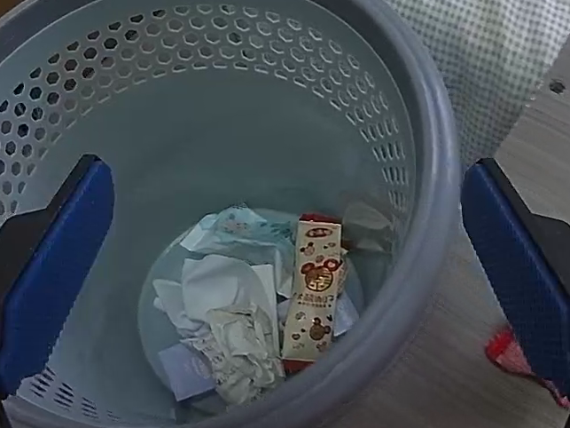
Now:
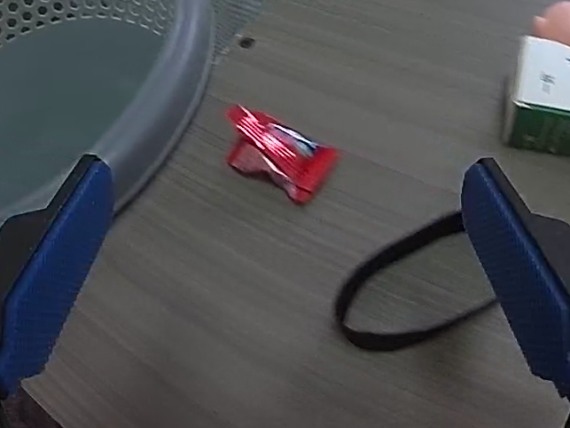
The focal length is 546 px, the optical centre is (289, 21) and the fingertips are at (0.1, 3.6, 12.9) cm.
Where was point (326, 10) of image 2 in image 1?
out of view
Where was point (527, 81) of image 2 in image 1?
out of view
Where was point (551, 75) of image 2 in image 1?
out of view
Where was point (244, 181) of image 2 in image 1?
[507, 379]
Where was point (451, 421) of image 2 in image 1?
out of view
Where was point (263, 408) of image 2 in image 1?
out of view
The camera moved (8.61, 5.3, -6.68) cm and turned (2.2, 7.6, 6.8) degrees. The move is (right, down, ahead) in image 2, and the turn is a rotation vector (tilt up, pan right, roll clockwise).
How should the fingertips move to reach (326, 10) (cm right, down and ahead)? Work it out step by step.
In image 1: out of view, so can't triangulate
Depth by eye ≈ 28.2 cm
Right of the camera = (x − centre x) × depth / focal length = (326 − 289) × 28.2 / 546 = 1.9 cm
Down from the camera = (y − centre y) × depth / focal length = (10 − 21) × 28.2 / 546 = -0.6 cm
From the fingertips = (right, down, depth) − fingertips = (1.9, -0.6, 28.2) − (0.1, 3.6, 12.9) = (1.8, -4.2, 15.3) cm
Between the fingers? no
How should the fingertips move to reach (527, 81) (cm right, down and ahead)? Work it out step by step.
In image 1: out of view, so can't triangulate
Depth by eye ≈ 19.3 cm
Right of the camera ≈ 9.1 cm
Down from the camera ≈ 2.3 cm
From the fingertips = (right, down, depth) − fingertips = (9.1, 2.3, 19.3) − (0.1, 3.6, 12.9) = (9.0, -1.3, 6.4) cm
Between the fingers? no
